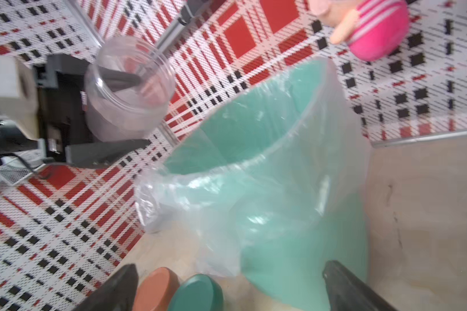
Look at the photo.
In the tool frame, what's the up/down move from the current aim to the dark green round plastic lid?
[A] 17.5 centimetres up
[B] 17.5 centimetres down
[B]
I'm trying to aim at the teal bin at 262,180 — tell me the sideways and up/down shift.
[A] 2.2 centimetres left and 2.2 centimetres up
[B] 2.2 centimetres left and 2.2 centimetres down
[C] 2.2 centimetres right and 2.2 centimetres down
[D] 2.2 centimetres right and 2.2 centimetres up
[D]
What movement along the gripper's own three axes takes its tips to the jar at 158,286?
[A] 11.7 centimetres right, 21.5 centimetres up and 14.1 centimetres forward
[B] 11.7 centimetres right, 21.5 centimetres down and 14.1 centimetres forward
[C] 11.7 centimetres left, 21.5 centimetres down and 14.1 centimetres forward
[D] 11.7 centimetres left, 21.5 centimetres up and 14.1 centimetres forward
[C]
